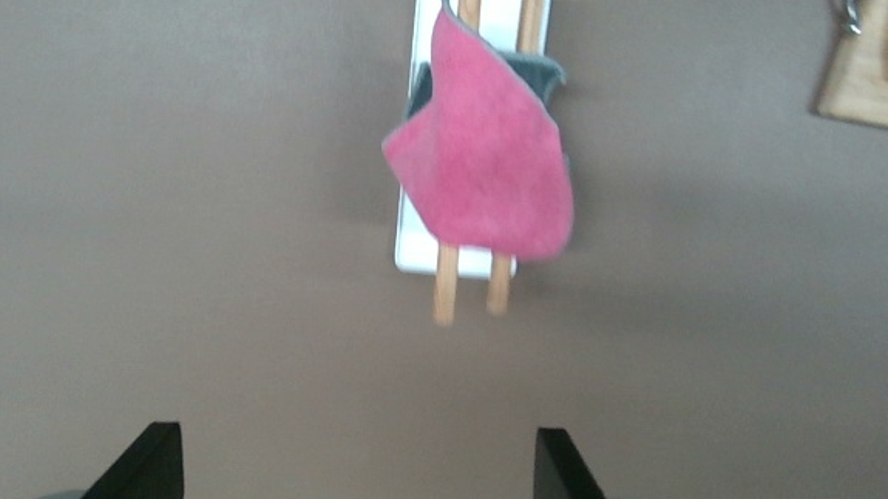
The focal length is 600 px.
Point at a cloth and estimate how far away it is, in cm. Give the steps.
Pixel: (477, 161)
Edges: (454, 243), (531, 56)
Size in pixels = sqrt((531 - 454)^2 + (243 - 56)^2) = 202 px
Real size: about 13.3 cm
Depth = focal length * real size / size in pixels = 600 * 13.3 / 202 = 39.5 cm
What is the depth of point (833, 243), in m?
0.514
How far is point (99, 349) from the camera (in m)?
0.563
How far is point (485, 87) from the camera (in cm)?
36.9
